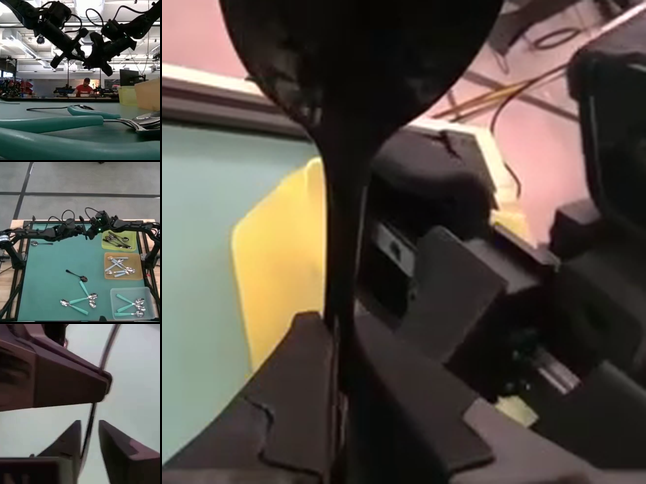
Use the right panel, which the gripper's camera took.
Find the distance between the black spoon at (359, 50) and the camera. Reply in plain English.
Seen from the camera, the black spoon at (359, 50) lies at a depth of 8.2cm.
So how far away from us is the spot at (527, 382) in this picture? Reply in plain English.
The spot at (527, 382) appears at a camera distance of 17.4cm.
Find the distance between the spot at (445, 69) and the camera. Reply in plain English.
The distance between the lens and the spot at (445, 69) is 8.5cm.
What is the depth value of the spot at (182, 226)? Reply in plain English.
The spot at (182, 226) appears at a camera distance of 31.5cm.
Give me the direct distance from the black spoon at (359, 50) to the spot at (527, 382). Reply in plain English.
The direct distance between the black spoon at (359, 50) and the spot at (527, 382) works out to 11.7cm.
